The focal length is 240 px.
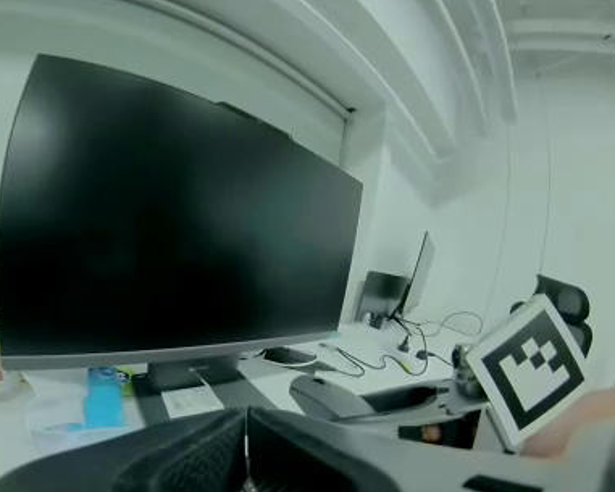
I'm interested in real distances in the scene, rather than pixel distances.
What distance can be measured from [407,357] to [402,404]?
1.964 feet

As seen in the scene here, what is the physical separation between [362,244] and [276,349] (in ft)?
2.293

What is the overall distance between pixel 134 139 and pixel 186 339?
0.769 ft

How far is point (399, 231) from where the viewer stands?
1403 millimetres

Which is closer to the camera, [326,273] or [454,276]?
[326,273]

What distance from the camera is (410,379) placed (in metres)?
0.627

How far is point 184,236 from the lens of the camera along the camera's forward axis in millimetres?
249

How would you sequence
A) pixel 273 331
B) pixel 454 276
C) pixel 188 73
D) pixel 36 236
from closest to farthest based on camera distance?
1. pixel 36 236
2. pixel 273 331
3. pixel 188 73
4. pixel 454 276

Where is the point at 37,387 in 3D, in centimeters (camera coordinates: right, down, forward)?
(-25.1, 12.8, 11.5)

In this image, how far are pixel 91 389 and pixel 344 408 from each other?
28.8 cm

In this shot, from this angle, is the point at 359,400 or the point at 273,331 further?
the point at 273,331

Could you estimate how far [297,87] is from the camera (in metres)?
1.008

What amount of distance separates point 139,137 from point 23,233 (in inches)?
5.78

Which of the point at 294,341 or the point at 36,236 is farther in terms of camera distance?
the point at 294,341

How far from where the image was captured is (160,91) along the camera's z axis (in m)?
0.218

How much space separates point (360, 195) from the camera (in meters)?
0.513

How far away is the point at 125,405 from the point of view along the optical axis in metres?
0.239

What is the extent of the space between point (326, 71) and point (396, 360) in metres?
1.139

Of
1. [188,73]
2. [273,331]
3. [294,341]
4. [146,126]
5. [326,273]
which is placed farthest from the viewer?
[188,73]

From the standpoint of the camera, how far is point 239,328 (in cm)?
31.2

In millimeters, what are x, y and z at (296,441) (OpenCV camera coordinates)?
(0, 62, 64)

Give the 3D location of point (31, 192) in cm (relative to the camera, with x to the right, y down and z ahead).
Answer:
(-23.4, -6.3, 13.1)

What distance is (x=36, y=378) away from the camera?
4.75 inches
